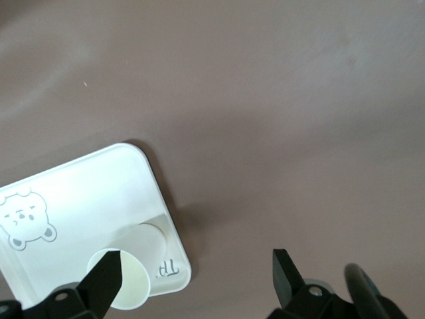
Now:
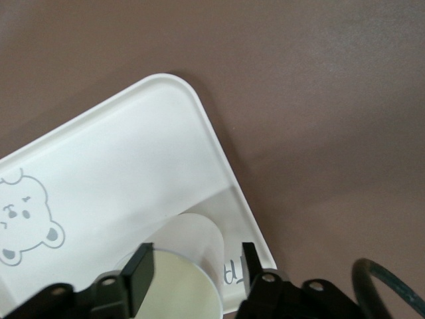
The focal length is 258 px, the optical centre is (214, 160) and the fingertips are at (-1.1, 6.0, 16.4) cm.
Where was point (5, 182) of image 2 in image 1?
[18, 194]
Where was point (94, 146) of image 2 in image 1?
[80, 179]
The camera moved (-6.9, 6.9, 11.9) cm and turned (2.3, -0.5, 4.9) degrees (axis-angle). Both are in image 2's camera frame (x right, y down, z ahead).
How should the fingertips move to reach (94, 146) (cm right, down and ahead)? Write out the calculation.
In image 1: (80, 179)
Lens distortion: small
Without the rotation = (80, 179) rotated by (-2.3, 0.5, -4.9) degrees = (85, 201)
Shift in y = 201 - 146 = 55 px
Pixels from centre = 201 - 160 = 41 px
Depth = (focal length * move down - pixels from centre * move ahead) / shift = (258 * 6.9 - 41 * 11.9) / 55 = (1780.2 - 487.9) / 55 = 1292.3 / 55 = 23.5 cm
Right of the camera = (x - centre x) * depth / focal length = (94 - 214) * 23.5 / 258 = -10.9 cm
Down from the camera = (y - centre y) * depth / focal length = (146 - 160) * 23.5 / 258 = -1.3 cm
Offset = (right, down, depth) - fingertips = (-10.9, -1.3, 23.5) - (-1.1, 6.0, 16.4) = (-9.8, -7.3, 7.1) cm
Would the fingertips close on that exact spot? no
